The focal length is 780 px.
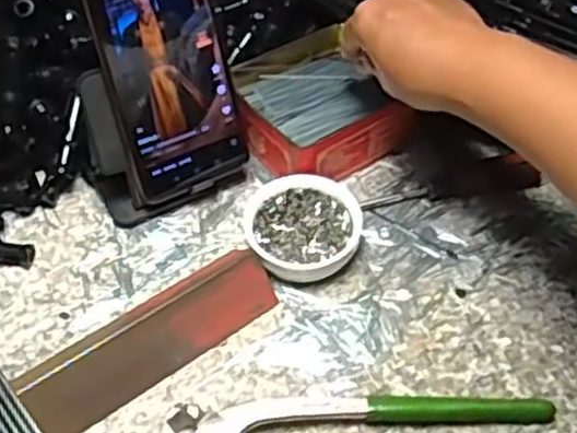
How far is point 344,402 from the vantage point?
42.4 cm

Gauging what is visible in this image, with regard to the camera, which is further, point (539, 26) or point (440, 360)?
point (539, 26)

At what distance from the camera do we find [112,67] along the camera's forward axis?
0.465 m

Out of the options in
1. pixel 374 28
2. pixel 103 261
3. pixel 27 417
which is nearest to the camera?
pixel 27 417

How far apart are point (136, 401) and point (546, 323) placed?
0.788ft

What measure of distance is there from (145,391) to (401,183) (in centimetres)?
22.1

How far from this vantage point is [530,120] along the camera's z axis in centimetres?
37.8

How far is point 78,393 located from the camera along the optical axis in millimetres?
426

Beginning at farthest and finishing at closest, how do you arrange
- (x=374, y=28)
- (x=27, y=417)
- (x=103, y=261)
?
1. (x=103, y=261)
2. (x=374, y=28)
3. (x=27, y=417)

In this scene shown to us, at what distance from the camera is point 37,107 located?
52.4 centimetres

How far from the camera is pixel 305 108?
0.554 meters

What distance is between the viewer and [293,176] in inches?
20.23

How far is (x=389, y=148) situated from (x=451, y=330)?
15.0 cm

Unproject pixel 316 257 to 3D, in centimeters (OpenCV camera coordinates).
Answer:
(1.7, 2.4, 48.2)

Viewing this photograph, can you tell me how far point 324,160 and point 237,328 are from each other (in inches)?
4.85

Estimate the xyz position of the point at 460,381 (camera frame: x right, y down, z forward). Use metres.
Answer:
(0.097, 0.090, 0.446)

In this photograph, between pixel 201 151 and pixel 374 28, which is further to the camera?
pixel 201 151

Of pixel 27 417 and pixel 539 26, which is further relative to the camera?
pixel 539 26

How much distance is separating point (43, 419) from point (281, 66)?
29.6cm

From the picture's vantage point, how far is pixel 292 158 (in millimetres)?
512

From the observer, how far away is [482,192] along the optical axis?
52.5 centimetres

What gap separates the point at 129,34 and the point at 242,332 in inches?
7.45

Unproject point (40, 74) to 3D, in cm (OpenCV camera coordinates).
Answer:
(-17.2, -9.9, 53.8)
